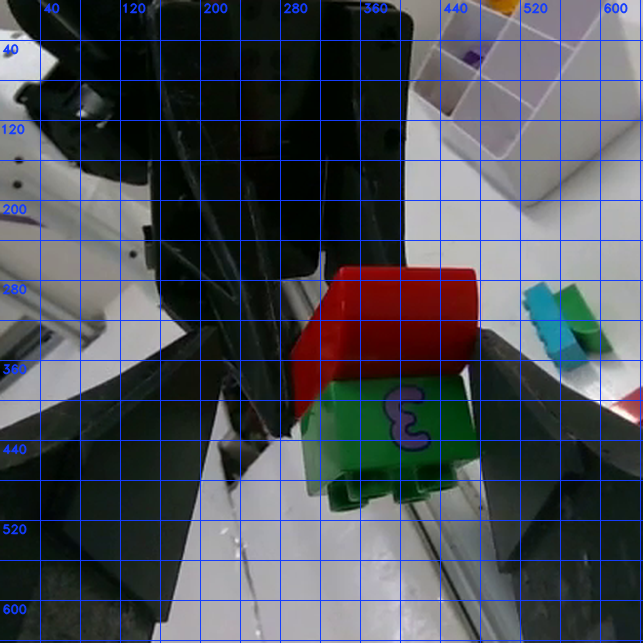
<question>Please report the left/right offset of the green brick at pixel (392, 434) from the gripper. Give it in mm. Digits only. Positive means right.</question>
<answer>+11</answer>
